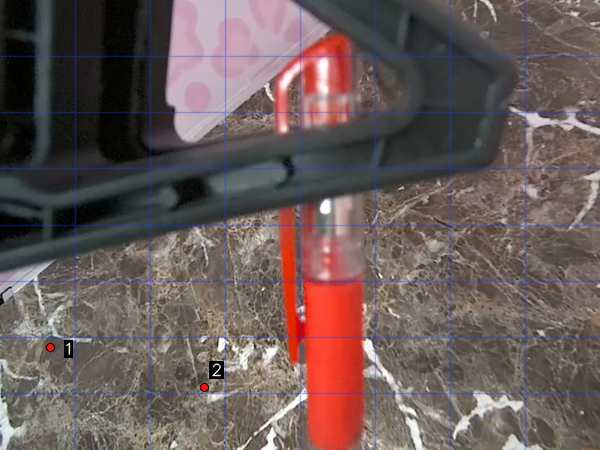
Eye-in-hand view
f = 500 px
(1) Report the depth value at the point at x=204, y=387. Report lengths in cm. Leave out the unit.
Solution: 35.5
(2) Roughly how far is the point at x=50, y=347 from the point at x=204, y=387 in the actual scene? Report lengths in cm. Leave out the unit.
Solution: 15.3
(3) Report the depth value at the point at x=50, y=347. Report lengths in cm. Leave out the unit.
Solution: 42.3
